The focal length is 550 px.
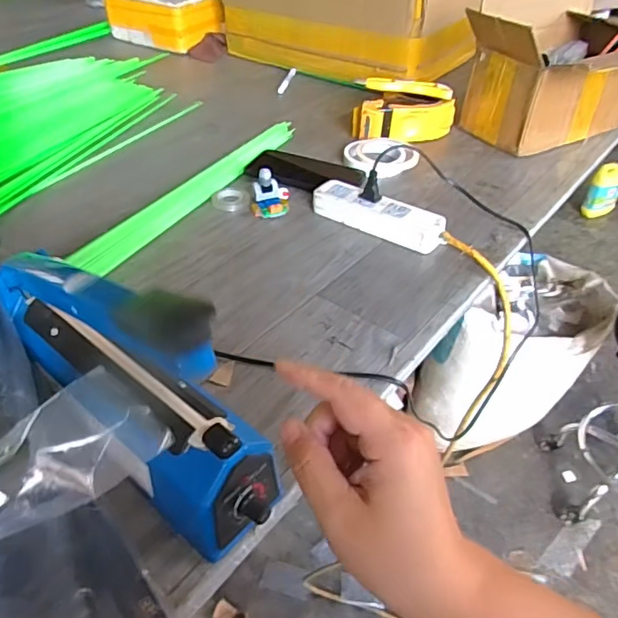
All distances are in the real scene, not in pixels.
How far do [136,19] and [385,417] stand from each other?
122.7 centimetres

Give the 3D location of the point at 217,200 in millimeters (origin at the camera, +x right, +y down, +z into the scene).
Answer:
(-122, -145, 734)

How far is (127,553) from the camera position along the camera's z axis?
343 millimetres

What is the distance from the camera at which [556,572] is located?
110.0 cm

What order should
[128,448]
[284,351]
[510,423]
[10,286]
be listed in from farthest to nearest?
[510,423] → [284,351] → [10,286] → [128,448]

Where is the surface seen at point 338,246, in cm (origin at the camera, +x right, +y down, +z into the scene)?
(3.6, -7.5, 66.2)

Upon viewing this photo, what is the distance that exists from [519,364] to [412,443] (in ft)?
3.386

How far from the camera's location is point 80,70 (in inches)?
42.73

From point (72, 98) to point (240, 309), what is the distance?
25.41 inches

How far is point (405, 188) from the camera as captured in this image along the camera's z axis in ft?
2.533

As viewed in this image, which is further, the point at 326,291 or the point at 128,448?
the point at 326,291

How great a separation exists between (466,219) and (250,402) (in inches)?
15.38

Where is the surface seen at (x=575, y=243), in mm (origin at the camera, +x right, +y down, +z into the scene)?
(903, -222, 1864)

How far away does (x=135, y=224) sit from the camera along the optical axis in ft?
2.194

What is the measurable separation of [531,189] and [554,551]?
77.8 cm

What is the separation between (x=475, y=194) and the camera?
2.489 ft

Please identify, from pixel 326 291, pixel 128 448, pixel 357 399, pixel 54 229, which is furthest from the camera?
pixel 54 229

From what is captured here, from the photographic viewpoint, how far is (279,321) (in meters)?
0.566

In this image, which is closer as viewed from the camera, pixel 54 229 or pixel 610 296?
pixel 54 229

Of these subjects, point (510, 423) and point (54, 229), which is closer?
point (54, 229)

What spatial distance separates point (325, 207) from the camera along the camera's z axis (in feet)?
2.303

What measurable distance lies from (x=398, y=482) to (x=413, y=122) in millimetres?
716

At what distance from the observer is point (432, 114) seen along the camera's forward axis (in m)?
0.851
